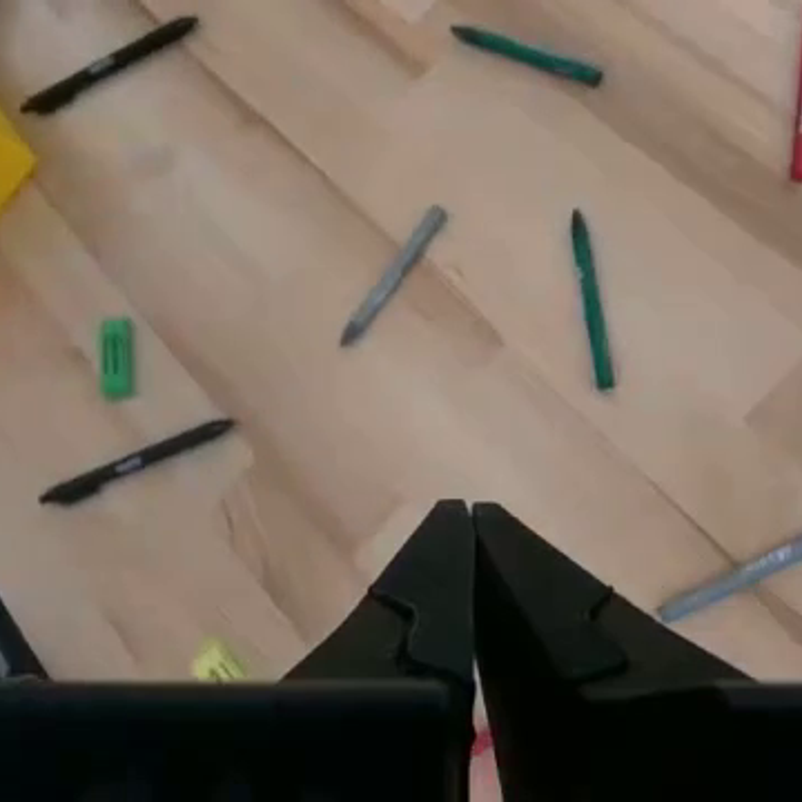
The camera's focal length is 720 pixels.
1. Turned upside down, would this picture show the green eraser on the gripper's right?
Yes.
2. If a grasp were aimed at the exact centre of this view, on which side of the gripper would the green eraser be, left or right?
Left.
